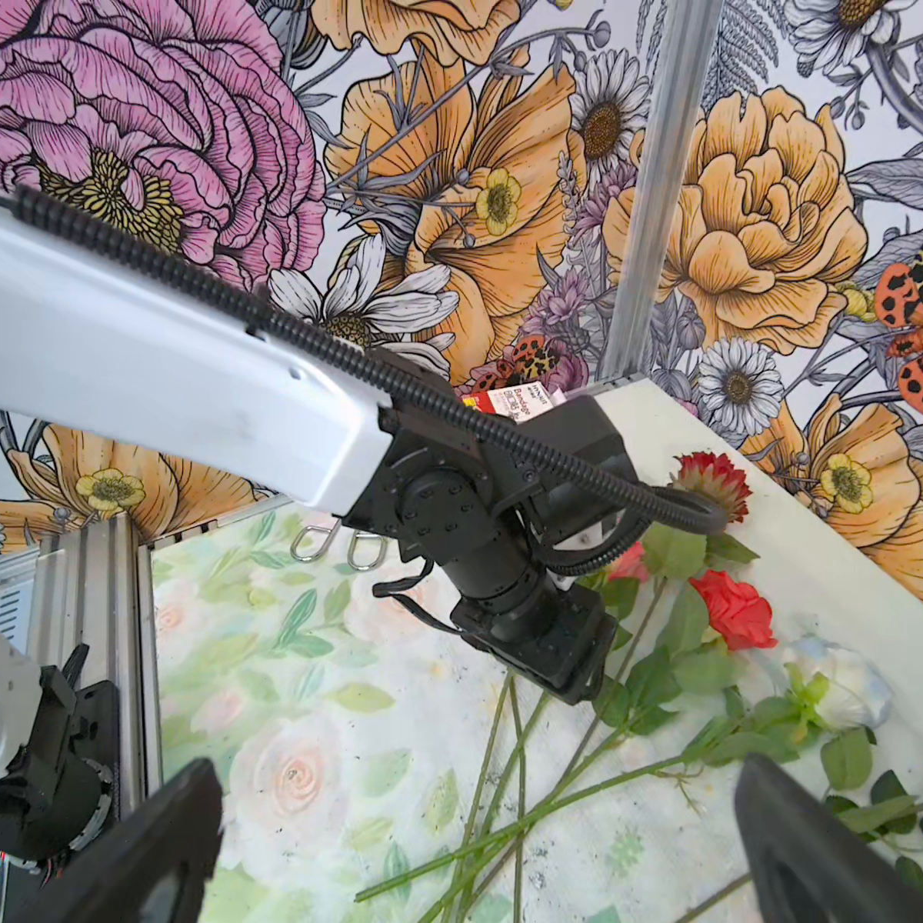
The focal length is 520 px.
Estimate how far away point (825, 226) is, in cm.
50.4
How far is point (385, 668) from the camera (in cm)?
46.7
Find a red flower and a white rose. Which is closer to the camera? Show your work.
Red flower: at (737, 607), depth ≈ 45.9 cm
White rose: at (854, 703), depth ≈ 40.4 cm
Depths: 40.4 < 45.9
Closer to the camera: white rose
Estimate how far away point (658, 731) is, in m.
0.433
